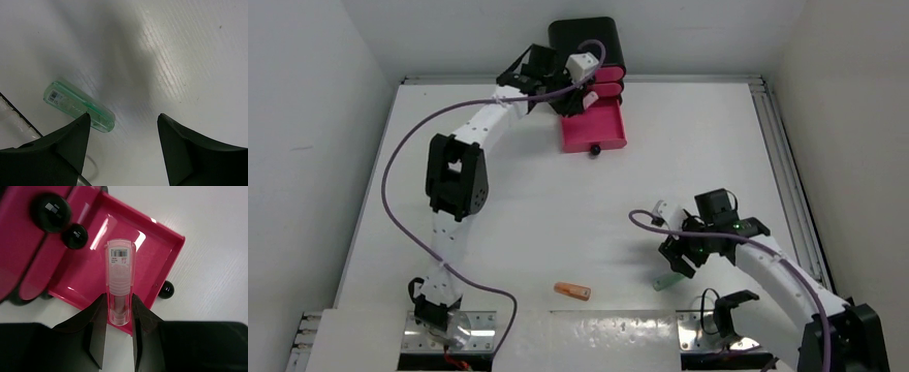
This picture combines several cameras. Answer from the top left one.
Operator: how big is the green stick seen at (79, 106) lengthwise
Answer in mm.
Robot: 83 millimeters
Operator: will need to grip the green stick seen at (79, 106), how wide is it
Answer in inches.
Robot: 1.2 inches
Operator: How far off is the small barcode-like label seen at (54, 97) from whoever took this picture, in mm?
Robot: 159 millimeters
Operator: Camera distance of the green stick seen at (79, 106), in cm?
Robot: 16.5 centimeters
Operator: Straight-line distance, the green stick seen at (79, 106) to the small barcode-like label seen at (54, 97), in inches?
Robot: 1.1 inches
